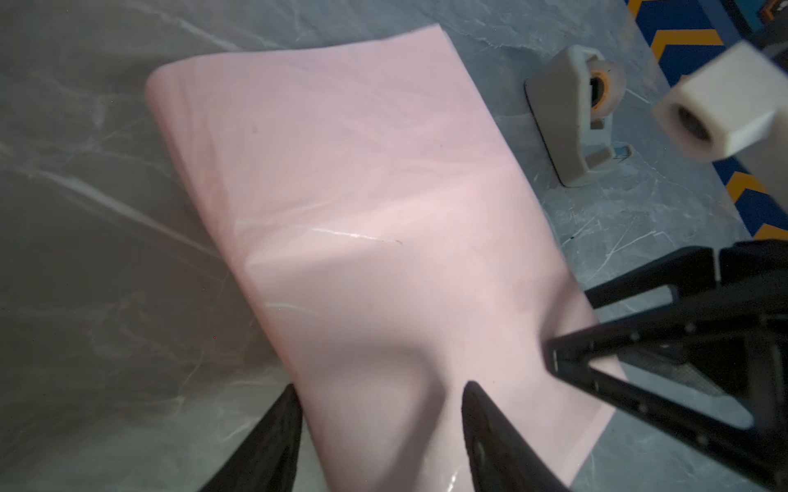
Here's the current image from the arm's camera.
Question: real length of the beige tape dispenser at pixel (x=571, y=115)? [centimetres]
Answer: 11.5 cm.

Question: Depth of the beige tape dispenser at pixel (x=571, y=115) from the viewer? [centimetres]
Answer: 25.7 cm.

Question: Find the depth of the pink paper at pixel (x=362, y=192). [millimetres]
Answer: 113 mm.

